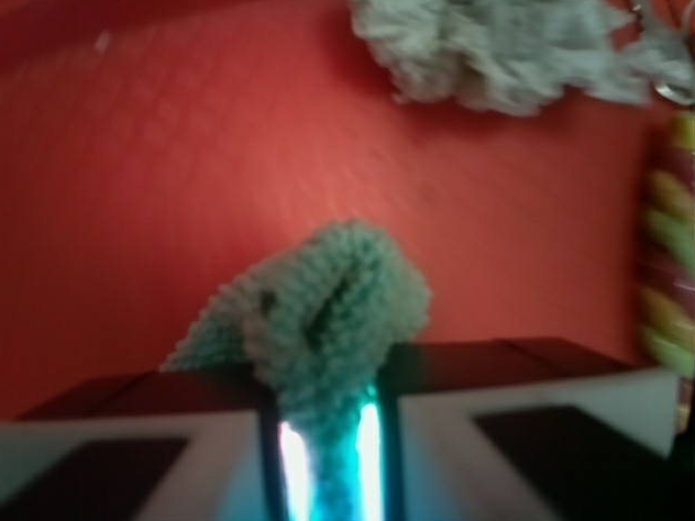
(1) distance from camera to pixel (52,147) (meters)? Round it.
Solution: Roughly 0.08 m from the viewpoint.
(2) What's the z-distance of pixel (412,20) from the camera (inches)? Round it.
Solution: Looks like 3 in.
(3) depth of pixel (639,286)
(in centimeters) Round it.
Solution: The camera is 10 cm from pixel (639,286).
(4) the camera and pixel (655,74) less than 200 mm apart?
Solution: Yep
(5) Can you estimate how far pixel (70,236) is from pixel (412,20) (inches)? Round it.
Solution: Close to 4 in.
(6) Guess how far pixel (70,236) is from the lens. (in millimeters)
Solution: It's 81 mm away.
